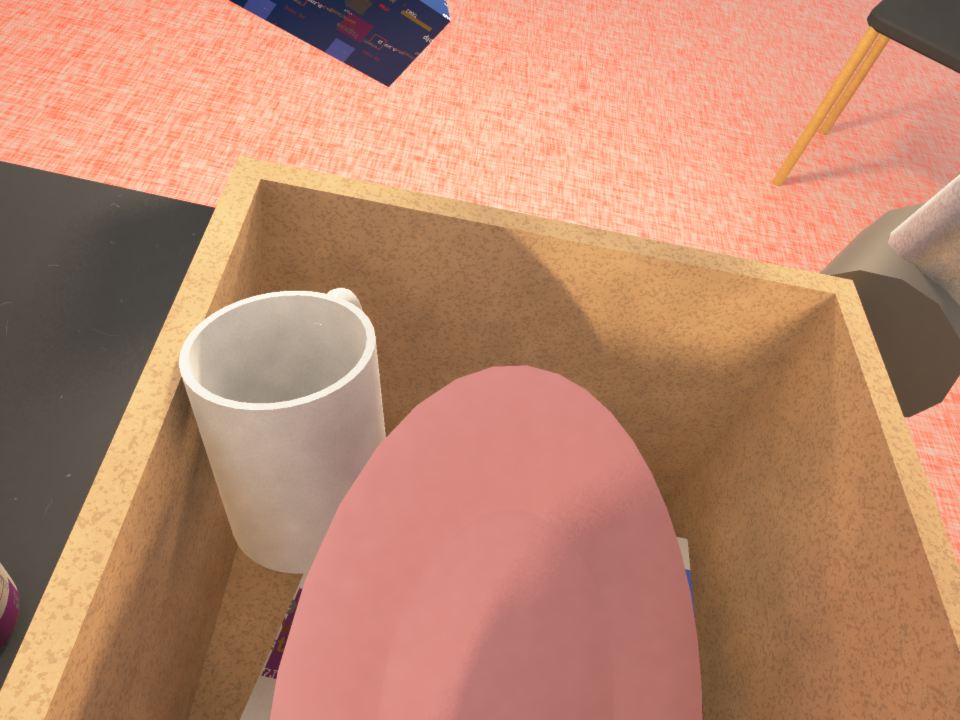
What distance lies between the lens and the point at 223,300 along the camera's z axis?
0.977 ft

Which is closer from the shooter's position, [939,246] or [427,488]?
[427,488]

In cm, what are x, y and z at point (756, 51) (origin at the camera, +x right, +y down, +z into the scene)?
(91.3, -101.8, 245.5)

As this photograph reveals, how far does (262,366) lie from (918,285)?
0.31 meters

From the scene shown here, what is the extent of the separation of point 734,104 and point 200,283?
2222 millimetres

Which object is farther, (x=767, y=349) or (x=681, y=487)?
(x=681, y=487)

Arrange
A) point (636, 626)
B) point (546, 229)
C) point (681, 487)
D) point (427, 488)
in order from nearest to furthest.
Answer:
point (427, 488) → point (636, 626) → point (546, 229) → point (681, 487)

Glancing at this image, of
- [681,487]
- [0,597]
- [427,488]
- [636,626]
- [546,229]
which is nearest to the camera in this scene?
[427,488]

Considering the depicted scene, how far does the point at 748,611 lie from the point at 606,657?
0.12 meters

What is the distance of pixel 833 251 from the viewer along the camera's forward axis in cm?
183.6

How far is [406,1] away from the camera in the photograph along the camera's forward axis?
605 millimetres

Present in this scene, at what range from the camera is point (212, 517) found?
0.35m

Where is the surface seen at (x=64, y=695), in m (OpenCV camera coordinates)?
(-0.110, 0.089, 0.197)

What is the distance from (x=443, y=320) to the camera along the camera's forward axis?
1.283 feet

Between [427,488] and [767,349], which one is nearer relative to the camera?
[427,488]

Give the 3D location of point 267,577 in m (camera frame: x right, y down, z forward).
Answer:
(-0.125, 0.128, 0.437)

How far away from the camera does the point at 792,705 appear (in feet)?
1.10

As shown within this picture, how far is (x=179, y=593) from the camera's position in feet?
1.02

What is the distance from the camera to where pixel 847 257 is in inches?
15.92

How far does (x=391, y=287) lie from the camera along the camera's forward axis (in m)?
0.37

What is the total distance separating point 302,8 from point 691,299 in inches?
16.44

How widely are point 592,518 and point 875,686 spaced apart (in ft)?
0.41

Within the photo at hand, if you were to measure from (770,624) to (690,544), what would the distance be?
0.10 metres
